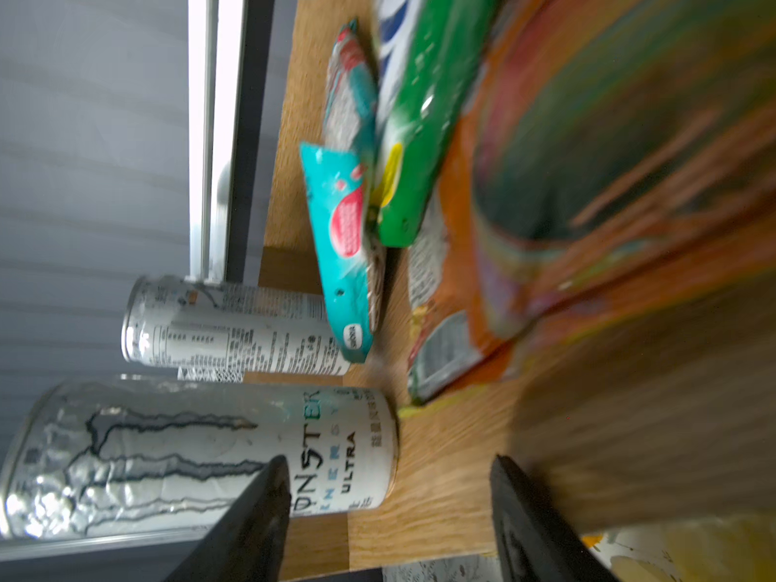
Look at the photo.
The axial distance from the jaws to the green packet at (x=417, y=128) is 5.5cm.
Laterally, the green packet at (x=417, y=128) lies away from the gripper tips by 1.0cm to the right.
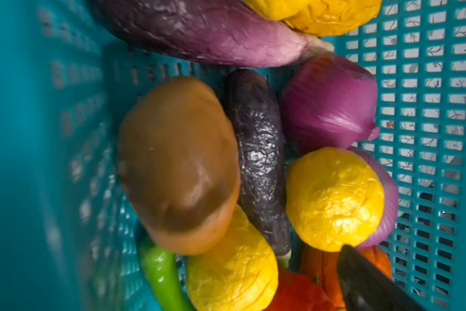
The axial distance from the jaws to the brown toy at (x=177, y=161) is 1.9cm.
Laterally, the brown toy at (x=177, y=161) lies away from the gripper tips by 1.3cm to the left.
